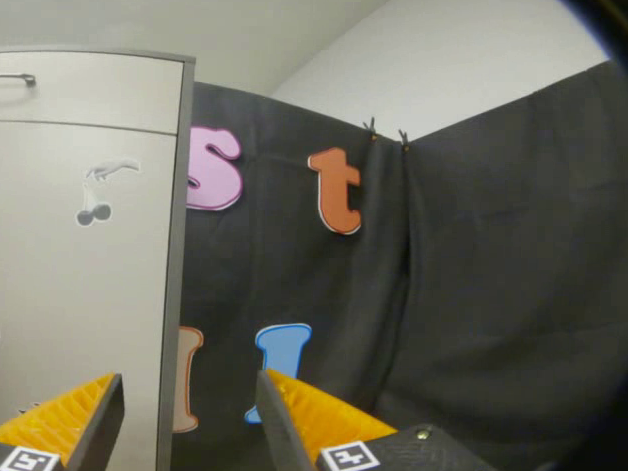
Q: Tell me the distance from the camera to pixel column 13, row 69. Use a full sentence.
A: The camera is separated from pixel column 13, row 69 by 23.9 centimeters.
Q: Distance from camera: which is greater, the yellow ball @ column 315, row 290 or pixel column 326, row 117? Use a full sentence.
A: I don't see any yellow ball in this image.
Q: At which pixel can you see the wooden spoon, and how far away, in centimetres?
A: I can't tell, because I don't see any wooden spoon.
Q: Find the cabinet. Give the pixel, then the depth in centimetres.
A: column 155, row 89, 35.5 centimeters
Q: Which lies at the greater depth: pixel column 328, row 407 or pixel column 62, row 208? Use a full sentence.
A: Seen from the camera, of pixel column 328, row 407 and pixel column 62, row 208 the further one is pixel column 62, row 208.
